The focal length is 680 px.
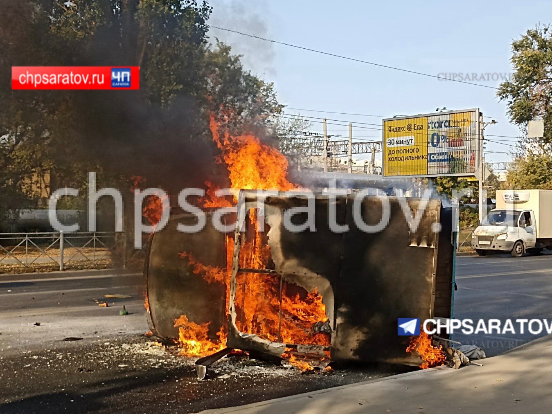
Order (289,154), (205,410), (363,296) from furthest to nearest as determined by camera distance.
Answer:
(289,154), (363,296), (205,410)

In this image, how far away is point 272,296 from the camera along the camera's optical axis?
7.39 meters

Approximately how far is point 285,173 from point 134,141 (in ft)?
18.0

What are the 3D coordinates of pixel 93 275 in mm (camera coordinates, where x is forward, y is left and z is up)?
(18714, 5012, -1887)

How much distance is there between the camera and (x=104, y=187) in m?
17.6

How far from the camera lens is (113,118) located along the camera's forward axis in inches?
570

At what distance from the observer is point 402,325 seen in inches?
276

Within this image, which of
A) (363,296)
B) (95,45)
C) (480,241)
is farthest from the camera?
(480,241)

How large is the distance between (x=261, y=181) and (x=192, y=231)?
4.26ft

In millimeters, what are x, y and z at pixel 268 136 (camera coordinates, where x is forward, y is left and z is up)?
(13690, 148, 1426)

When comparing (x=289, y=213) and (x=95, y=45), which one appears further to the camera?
(x=95, y=45)

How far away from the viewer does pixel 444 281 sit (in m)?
7.20

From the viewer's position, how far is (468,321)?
10.5 meters

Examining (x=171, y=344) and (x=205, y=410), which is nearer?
(x=205, y=410)

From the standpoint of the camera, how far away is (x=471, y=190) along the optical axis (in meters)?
52.3

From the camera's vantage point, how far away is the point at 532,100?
131ft

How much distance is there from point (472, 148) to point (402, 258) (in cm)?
3644

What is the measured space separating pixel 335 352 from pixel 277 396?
0.97 m

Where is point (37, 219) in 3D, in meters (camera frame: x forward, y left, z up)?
(30.84, 10.83, -0.55)

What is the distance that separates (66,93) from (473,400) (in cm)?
1141

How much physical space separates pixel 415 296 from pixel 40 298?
8688mm

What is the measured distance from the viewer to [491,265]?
73.7 feet

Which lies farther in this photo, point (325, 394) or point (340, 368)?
point (340, 368)
